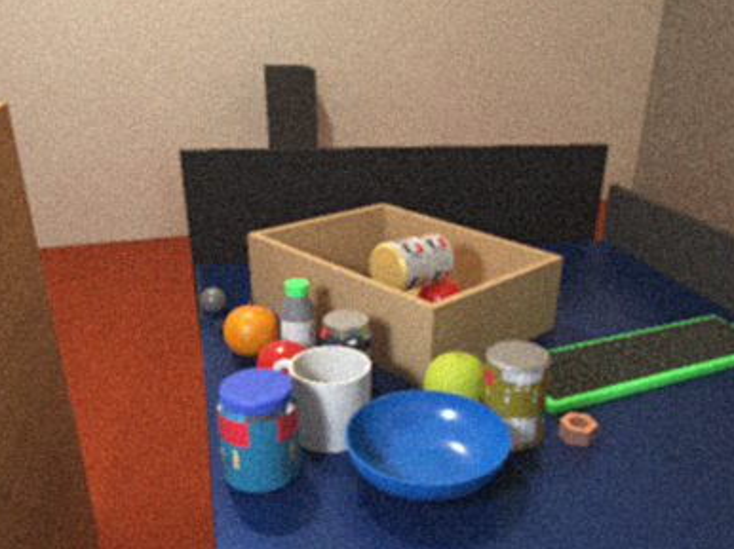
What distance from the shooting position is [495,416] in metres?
0.73

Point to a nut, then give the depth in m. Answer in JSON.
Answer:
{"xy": [579, 430], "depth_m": 0.753}

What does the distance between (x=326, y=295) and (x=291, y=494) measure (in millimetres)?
364

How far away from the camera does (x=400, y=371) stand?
2.984 ft

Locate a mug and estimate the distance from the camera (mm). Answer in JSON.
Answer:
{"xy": [328, 399], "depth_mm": 729}

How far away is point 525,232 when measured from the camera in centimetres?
153.6

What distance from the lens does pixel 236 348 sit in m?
0.94

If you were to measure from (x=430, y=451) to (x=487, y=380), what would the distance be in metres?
0.10

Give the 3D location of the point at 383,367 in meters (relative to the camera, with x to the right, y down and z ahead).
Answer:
(0.023, 0.131, 0.935)

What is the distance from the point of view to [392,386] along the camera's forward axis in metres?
0.89

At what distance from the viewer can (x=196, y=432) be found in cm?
185.9

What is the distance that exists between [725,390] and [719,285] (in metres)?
0.34

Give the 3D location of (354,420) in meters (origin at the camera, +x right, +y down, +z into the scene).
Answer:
(-0.013, 0.160, 0.731)

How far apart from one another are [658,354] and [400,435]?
0.43 metres

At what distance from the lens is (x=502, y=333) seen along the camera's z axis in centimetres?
96.4

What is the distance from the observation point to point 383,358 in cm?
93.0

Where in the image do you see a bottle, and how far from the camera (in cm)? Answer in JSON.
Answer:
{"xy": [297, 314], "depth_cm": 90.3}

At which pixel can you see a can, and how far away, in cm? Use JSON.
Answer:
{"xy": [518, 390], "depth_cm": 71.7}
